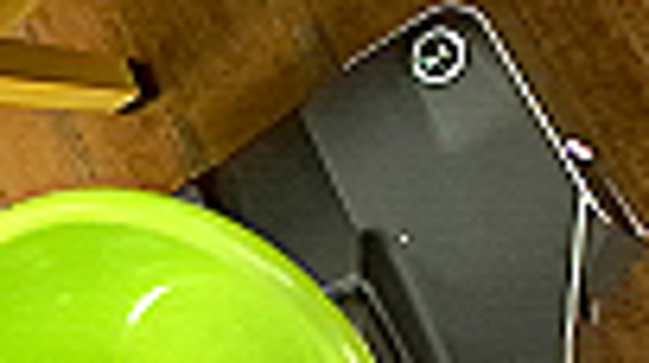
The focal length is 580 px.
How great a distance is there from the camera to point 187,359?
16.7 centimetres

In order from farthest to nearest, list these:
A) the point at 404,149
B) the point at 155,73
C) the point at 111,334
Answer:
1. the point at 155,73
2. the point at 404,149
3. the point at 111,334

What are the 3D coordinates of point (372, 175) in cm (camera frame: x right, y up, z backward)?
(5.3, 0.6, -65.3)

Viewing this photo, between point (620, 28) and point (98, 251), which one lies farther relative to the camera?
point (620, 28)

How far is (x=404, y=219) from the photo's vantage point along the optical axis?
62.8 cm

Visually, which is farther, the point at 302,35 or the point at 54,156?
the point at 54,156

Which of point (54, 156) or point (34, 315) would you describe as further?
point (54, 156)

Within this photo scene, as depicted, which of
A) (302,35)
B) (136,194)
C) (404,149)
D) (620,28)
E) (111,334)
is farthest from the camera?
(302,35)

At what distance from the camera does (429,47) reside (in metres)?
0.619

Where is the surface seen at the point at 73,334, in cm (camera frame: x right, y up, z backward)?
(-7.2, -4.4, -15.7)

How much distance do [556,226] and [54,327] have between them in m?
0.496

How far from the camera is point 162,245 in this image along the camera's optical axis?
14.8 centimetres

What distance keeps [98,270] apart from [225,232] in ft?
0.135

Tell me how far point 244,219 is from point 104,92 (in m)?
0.425

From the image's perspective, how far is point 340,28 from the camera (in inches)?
38.19

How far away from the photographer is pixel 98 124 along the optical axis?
122.8 cm

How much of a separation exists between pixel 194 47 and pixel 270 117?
218 mm

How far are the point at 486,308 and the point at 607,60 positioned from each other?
431 mm

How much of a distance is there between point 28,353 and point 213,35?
0.990 m

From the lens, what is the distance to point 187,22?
3.627 feet

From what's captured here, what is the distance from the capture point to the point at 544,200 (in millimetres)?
561

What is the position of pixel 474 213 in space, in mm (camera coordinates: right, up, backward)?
(150, -33, -592)

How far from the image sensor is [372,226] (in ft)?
2.129
